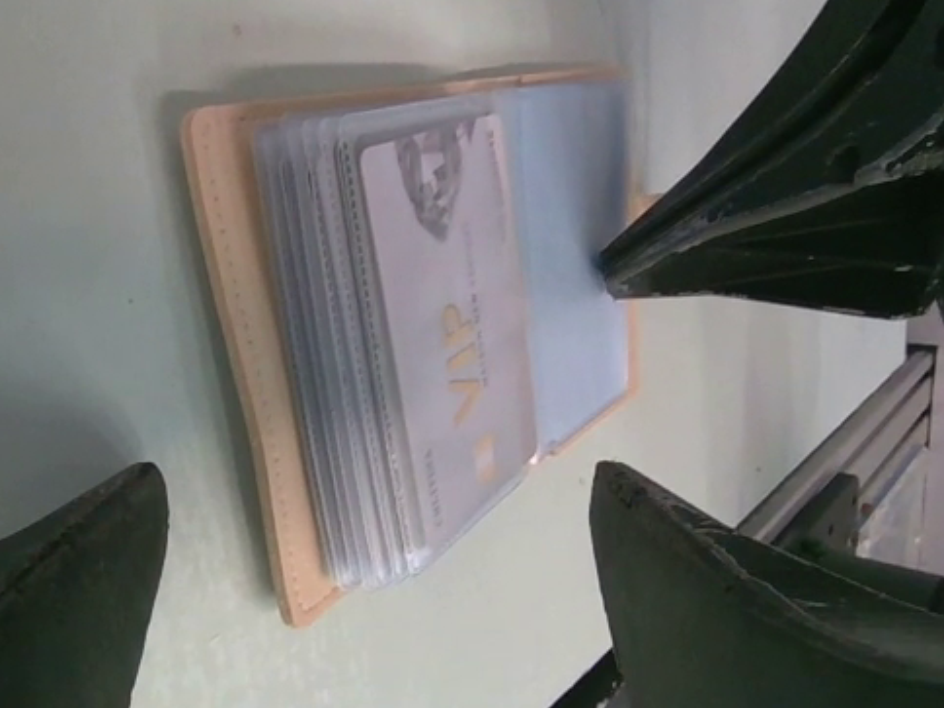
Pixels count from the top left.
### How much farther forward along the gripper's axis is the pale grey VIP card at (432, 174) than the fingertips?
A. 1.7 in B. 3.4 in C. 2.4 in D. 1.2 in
C.

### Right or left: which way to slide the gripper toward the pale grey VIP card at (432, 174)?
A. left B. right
B.

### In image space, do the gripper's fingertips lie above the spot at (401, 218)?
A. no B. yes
A.

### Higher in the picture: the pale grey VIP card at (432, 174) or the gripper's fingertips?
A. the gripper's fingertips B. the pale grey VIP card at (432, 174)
B.

